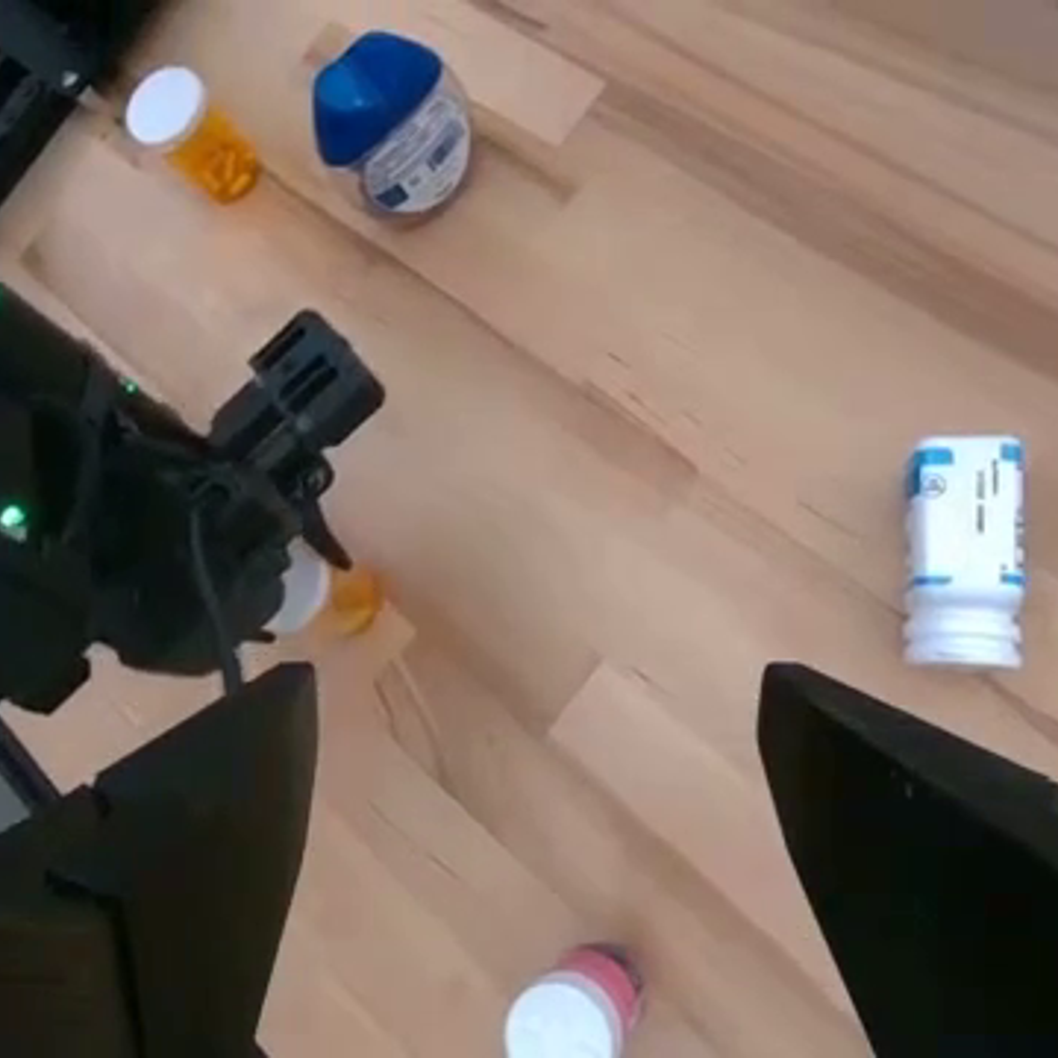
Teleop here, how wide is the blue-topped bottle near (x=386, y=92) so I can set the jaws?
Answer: 3.5 inches
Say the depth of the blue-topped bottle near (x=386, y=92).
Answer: 16.6 inches
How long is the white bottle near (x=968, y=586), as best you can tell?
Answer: 3.2 inches
